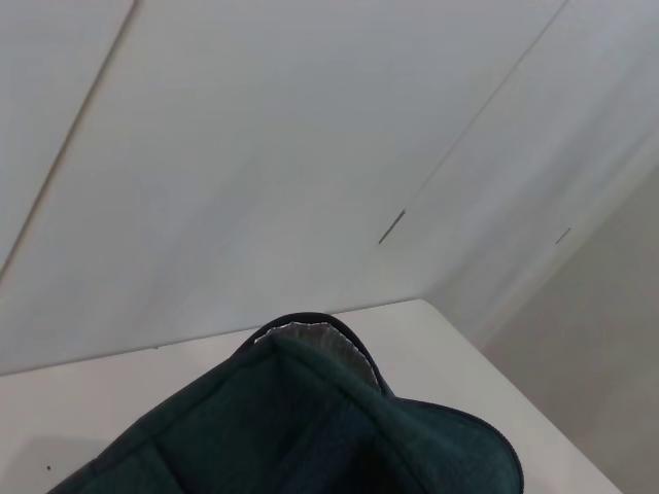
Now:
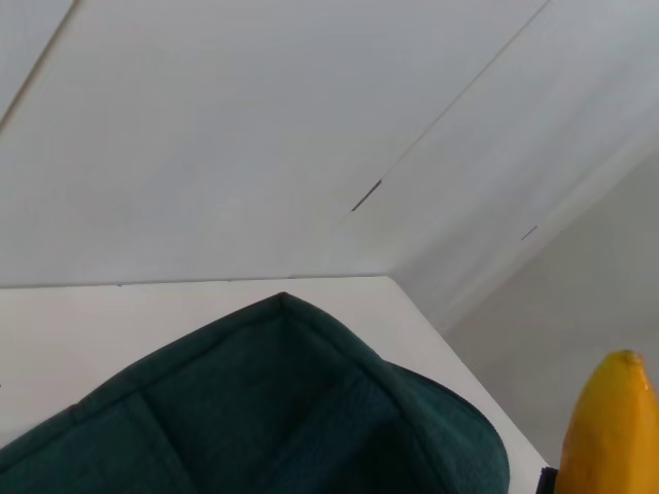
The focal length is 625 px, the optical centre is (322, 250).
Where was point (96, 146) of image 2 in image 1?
[120, 226]
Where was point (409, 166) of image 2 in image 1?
[430, 193]
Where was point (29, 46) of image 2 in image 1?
[47, 147]
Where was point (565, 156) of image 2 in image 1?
[590, 159]
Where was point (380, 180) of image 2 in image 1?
[403, 211]
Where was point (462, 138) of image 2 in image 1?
[482, 159]
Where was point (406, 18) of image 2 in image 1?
[410, 59]
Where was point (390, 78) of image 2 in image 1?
[402, 117]
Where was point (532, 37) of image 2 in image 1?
[541, 55]
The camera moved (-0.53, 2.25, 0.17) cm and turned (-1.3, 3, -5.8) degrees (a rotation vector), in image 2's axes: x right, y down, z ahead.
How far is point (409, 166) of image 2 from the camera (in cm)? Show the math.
Match in image 1: (430, 193)
Lens distortion: small
With the camera's turn undone = (430, 193) rotated by (1.3, -3, 5.8) degrees = (403, 189)
Parallax in y = 189 − 166 = 23 px
Pixels from centre = 189 − 250 = -61 px
Depth = (focal length × move down − pixels from centre × move ahead) ÷ parallax = (625 × 2.25 − (-61) × 0.17) ÷ 23 = (1406.25 − (-10.37)) ÷ 23 = 1416.62 ÷ 23 = 61.6 cm
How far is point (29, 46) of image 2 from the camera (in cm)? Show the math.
Match in image 1: (47, 147)
Lens distortion: small
With the camera's turn undone = (47, 147) rotated by (1.3, -3, 5.8) degrees = (19, 100)
Parallax in y = 100 − 46 = 54 px
Pixels from centre = 100 − 250 = -150 px
Depth = (focal length × move down − pixels from centre × move ahead) ÷ parallax = (625 × 2.25 − (-150) × 0.17) ÷ 54 = (1406.25 − (-25.5)) ÷ 54 = 1431.75 ÷ 54 = 26.5 cm
